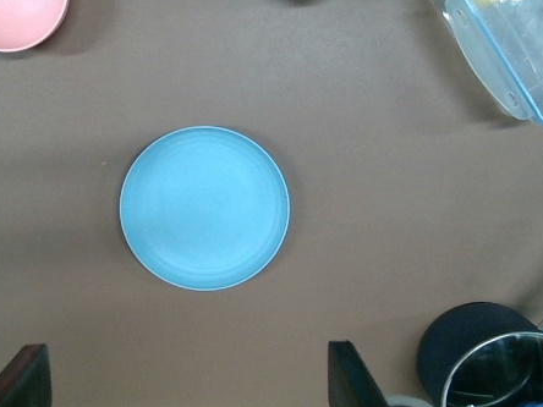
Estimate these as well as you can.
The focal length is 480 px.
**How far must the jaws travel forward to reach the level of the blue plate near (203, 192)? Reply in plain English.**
For the fingertips to be even with the blue plate near (203, 192), the arm must advance 41.9 cm.

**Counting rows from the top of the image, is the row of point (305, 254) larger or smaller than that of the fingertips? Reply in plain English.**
The row number is smaller for point (305, 254).

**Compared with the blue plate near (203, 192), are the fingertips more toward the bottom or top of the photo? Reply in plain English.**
The fingertips are nearer the bottom of the photo than the blue plate near (203, 192).

